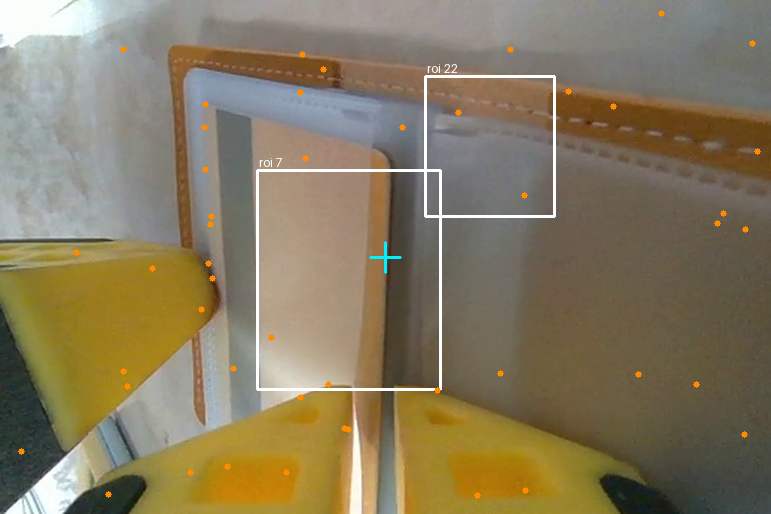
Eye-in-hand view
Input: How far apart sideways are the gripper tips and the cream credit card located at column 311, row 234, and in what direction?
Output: 1.2 centimeters left
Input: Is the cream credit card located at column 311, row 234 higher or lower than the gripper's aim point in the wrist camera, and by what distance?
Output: 1.8 centimeters up
